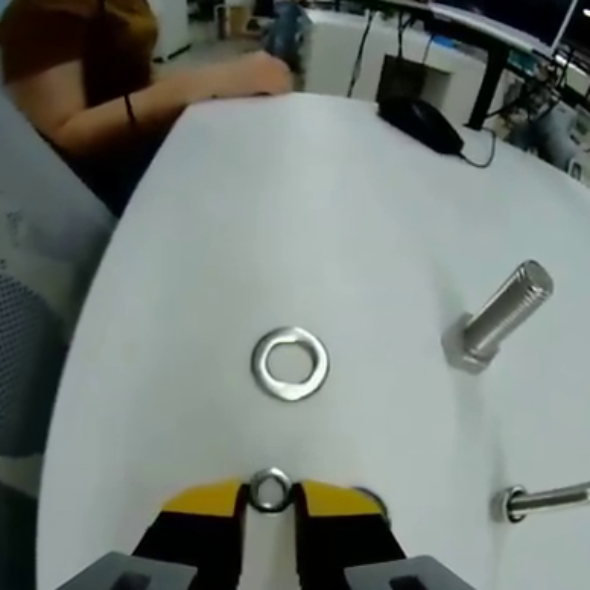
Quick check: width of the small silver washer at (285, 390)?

around 35 millimetres

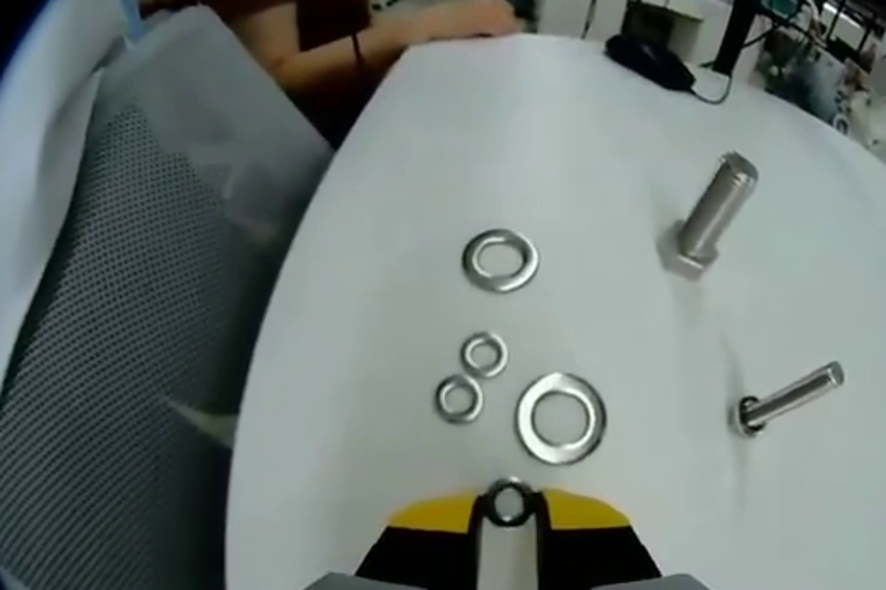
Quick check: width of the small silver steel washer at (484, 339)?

around 19 millimetres

